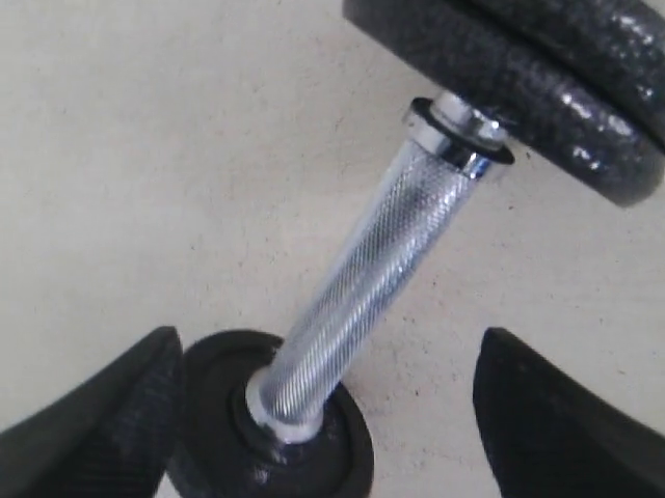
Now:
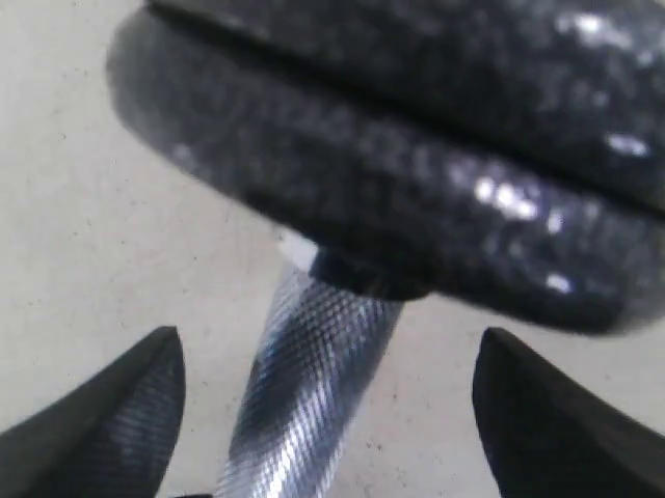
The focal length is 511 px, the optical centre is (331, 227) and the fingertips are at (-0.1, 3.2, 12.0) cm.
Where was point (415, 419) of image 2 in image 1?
[445, 303]
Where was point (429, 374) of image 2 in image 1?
[464, 270]
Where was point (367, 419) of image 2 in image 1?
[409, 298]
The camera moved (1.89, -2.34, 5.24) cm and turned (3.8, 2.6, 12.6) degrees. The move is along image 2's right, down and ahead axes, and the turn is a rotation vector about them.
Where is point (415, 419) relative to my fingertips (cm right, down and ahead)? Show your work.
Match in image 1: (445, 303)
Lens distortion: small
With the camera's turn undone = (445, 303) rotated by (-3.8, -2.6, -12.6) degrees = (440, 313)
Parallax in y = 313 − 419 = -106 px
Pixels from centre = 313 − 227 = 86 px
Depth = (focal length × move down − pixels from centre × move ahead) / parallax = (511 × (-2.34) − 86 × 5.24) / (-106) = (-1195.74 − 450.64) / (-106) = -1646.38 / (-106) = 15.5 cm
Right of the camera = (x − centre x) × depth / focal length = (415 − 331) × 15.5 / 511 = 2.5 cm
Down from the camera = (y − centre y) × depth / focal length = (419 − 227) × 15.5 / 511 = 5.8 cm
Offset = (right, down, depth) − fingertips = (2.5, 5.8, 15.5) − (-0.1, 3.2, 12.0) = (2.6, 2.6, 3.5) cm
Between the fingers? no
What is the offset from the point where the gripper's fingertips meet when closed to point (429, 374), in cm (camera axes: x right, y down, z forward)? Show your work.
Match in image 1: (464, 270)
Lens distortion: small
With the camera's turn undone = (464, 270) rotated by (-3.8, -2.6, -12.6) degrees = (450, 276)
Parallax in y = 276 − 374 = -98 px
Pixels from centre = 276 − 227 = 49 px
Depth = (focal length × move down − pixels from centre × move ahead) / parallax = (511 × (-2.34) − 49 × 5.24) / (-98) = (-1195.74 − 256.76) / (-98) = -1452.5 / (-98) = 14.8 cm
Right of the camera = (x − centre x) × depth / focal length = (429 − 331) × 14.8 / 511 = 2.8 cm
Down from the camera = (y − centre y) × depth / focal length = (374 − 227) × 14.8 / 511 = 4.3 cm
Offset = (right, down, depth) − fingertips = (2.8, 4.3, 14.8) − (-0.1, 3.2, 12.0) = (2.9, 1.1, 2.8) cm
Between the fingers? no
